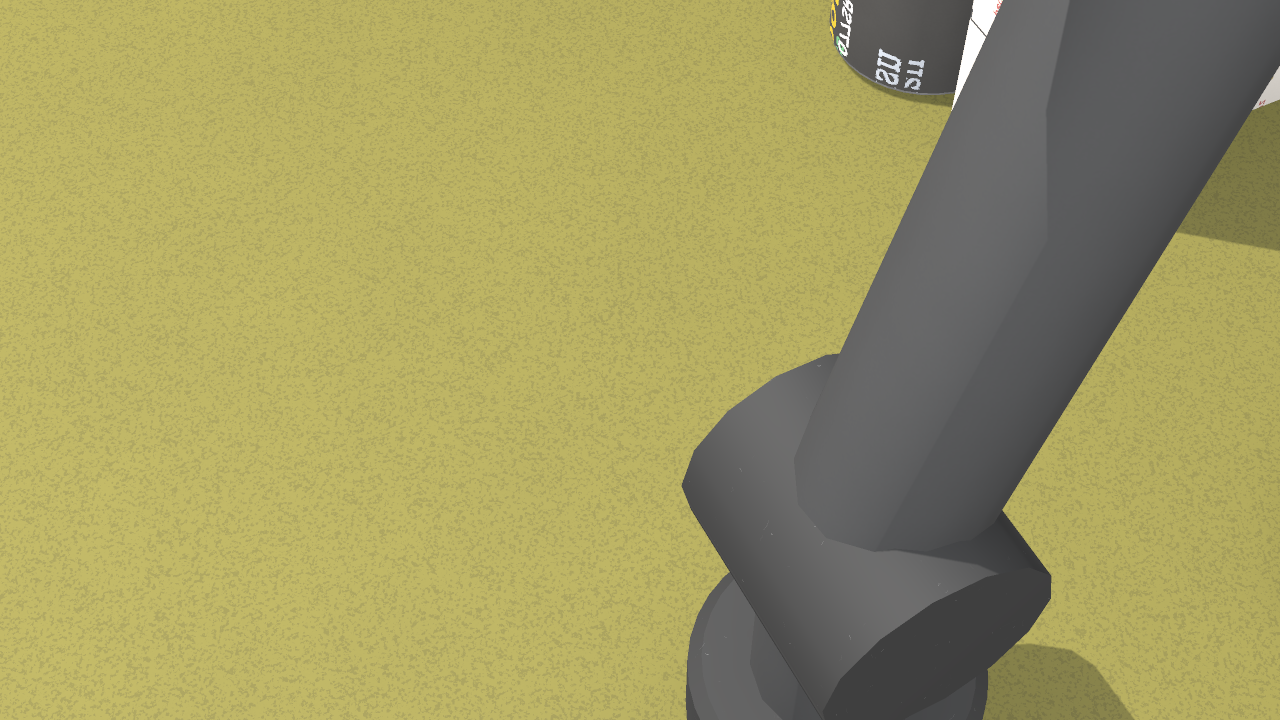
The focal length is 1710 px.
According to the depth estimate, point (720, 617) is 49.5 centimetres from the camera.
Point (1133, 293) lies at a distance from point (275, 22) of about 44.3 centimetres.
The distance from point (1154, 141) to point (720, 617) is 23.1 centimetres.
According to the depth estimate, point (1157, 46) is 29.2 centimetres from the camera.
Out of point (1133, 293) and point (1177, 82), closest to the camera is point (1177, 82).
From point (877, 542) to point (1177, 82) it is 13.8 centimetres.
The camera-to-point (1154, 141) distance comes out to 30.6 centimetres.
